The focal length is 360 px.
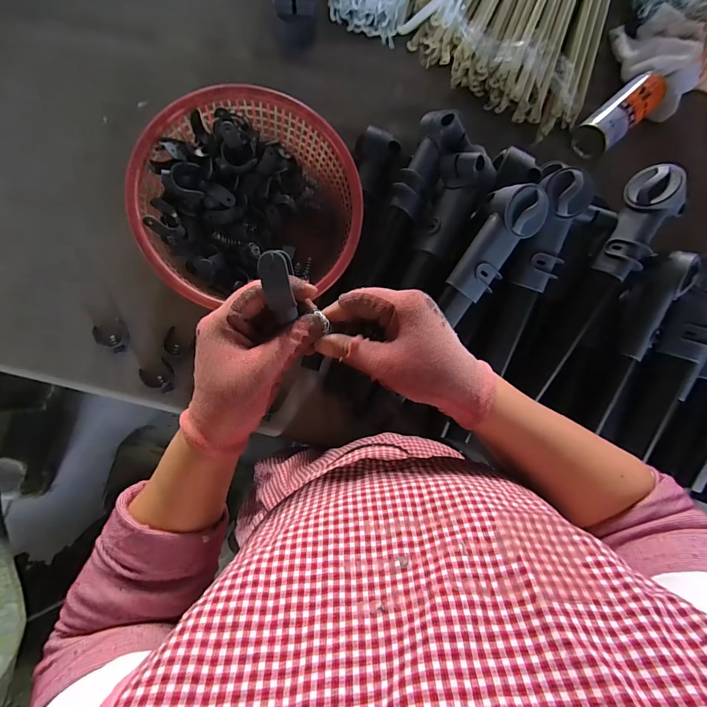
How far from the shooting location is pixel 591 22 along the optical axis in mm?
628

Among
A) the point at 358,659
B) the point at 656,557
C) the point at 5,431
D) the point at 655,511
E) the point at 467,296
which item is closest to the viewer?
the point at 358,659

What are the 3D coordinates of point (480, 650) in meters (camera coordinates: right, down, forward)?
(0.057, 0.134, 0.164)

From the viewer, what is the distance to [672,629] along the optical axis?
165 mm

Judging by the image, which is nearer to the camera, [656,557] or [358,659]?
[358,659]

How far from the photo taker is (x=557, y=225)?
493 mm

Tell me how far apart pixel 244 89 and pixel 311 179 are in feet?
0.471

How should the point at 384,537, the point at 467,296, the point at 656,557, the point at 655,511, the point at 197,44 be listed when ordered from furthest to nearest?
the point at 197,44 > the point at 467,296 > the point at 655,511 > the point at 656,557 > the point at 384,537

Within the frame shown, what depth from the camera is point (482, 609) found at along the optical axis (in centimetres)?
17.7

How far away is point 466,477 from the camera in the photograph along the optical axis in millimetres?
263

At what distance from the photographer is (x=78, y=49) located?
1.822ft

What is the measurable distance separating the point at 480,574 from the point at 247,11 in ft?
2.452

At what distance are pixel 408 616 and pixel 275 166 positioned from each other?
1.798 ft

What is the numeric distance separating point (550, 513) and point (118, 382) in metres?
0.568

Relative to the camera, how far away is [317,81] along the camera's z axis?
0.590 metres

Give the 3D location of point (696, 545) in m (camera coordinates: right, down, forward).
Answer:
(0.231, 0.129, 0.243)

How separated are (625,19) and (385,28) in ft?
1.550

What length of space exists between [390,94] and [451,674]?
741 mm

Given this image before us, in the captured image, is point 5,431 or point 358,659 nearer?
point 358,659

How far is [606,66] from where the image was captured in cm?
68.1

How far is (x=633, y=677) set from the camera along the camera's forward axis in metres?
0.151

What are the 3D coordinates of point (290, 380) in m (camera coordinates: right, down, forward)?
(-0.099, 0.043, 0.573)

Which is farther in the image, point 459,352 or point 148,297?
point 148,297
